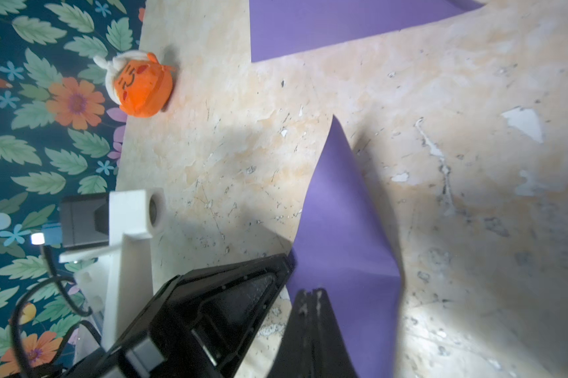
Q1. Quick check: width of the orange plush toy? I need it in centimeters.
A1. About 9.7 centimeters across.

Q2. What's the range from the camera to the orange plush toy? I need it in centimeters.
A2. The orange plush toy sits about 32.0 centimeters away.

